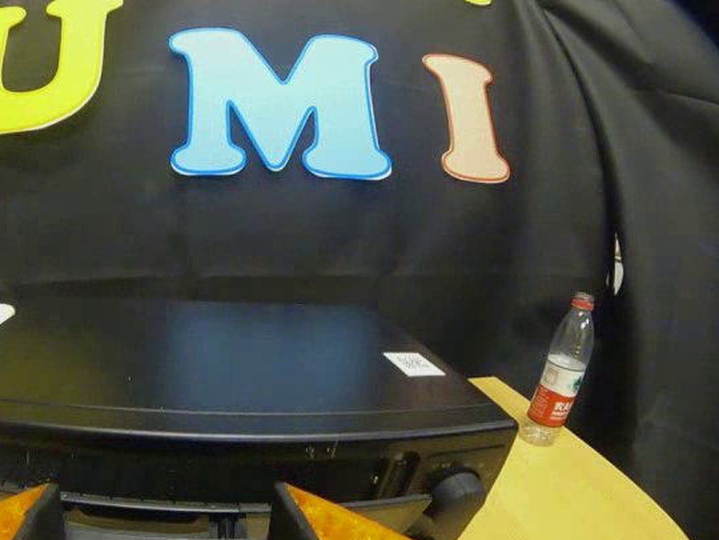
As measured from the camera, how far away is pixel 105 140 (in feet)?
1.699

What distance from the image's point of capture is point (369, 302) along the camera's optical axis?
27.59 inches

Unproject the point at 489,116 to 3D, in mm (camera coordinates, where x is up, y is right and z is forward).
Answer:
(346, 292, 809)

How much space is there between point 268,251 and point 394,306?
9.24 inches

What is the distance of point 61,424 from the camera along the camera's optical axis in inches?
5.14

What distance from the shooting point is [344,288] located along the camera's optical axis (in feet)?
2.231

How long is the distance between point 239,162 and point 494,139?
0.515 metres

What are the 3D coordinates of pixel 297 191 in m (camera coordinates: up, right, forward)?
(0.133, -0.086, 0.640)

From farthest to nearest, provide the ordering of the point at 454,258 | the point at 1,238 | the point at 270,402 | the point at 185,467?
the point at 454,258, the point at 1,238, the point at 270,402, the point at 185,467

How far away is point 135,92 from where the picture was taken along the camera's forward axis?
53.3 cm

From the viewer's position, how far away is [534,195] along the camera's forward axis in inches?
33.50

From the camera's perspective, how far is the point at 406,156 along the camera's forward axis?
0.722 meters

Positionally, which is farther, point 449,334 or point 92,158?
point 449,334

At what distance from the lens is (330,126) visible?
2.168ft

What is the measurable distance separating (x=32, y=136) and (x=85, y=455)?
1.880 feet

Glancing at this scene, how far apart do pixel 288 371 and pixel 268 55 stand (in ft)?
1.998

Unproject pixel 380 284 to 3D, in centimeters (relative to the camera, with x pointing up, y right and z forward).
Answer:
(-2.6, 3.4, 70.7)

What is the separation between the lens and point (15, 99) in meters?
0.449

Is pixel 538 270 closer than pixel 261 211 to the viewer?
No

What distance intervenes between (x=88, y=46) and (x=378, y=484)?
71.7 cm

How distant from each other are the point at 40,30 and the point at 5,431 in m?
0.710

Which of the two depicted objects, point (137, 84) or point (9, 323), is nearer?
point (9, 323)

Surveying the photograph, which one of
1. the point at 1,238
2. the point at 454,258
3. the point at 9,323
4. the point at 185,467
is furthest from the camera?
the point at 454,258
